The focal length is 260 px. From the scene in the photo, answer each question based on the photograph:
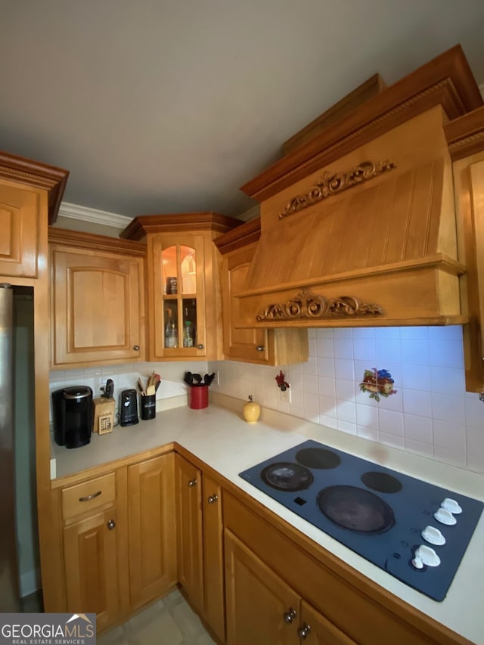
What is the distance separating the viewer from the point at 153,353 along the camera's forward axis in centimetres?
165

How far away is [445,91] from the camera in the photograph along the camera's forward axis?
2.33 feet

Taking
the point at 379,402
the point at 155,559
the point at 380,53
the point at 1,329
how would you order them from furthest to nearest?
the point at 155,559, the point at 379,402, the point at 1,329, the point at 380,53

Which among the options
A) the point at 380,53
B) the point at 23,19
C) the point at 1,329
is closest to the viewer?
the point at 23,19

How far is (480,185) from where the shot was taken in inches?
26.5

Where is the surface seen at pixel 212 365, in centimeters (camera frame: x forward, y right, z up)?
(219, -25, -37)

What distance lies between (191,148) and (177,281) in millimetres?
736

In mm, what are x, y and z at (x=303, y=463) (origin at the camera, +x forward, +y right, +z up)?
(1187, 284, -652)

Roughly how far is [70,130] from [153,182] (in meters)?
0.45

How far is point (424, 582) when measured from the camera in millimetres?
626

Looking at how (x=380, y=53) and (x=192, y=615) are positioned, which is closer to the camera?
(x=380, y=53)

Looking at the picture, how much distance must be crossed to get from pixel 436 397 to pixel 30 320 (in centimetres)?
205

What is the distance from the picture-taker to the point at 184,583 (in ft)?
4.56

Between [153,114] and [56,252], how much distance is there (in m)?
0.87

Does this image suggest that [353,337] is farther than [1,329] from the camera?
Yes

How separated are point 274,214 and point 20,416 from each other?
1754 mm

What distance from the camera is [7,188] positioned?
1012 mm

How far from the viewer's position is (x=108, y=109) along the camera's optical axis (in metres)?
0.98

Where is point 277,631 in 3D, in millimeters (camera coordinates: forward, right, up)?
(884, 121, -1063)

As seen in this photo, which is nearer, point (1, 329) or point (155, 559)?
point (1, 329)

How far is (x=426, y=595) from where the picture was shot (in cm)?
60

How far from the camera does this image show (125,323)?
5.26 ft

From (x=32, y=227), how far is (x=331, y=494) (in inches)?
62.3
